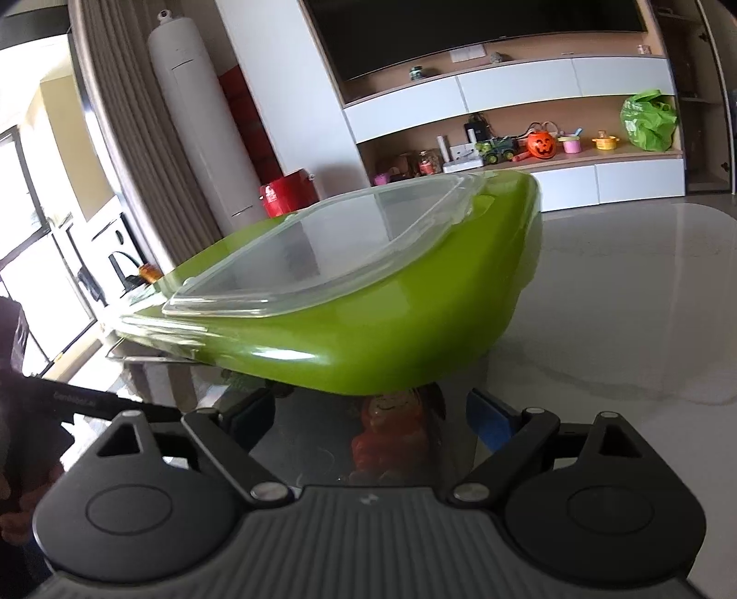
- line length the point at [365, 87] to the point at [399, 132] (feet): 1
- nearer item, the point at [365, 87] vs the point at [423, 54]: point at [423, 54]
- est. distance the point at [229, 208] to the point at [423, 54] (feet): 4
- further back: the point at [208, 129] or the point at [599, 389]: point at [208, 129]
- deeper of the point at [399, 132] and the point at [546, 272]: point at [399, 132]
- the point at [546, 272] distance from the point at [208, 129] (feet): 6
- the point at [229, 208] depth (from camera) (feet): 5
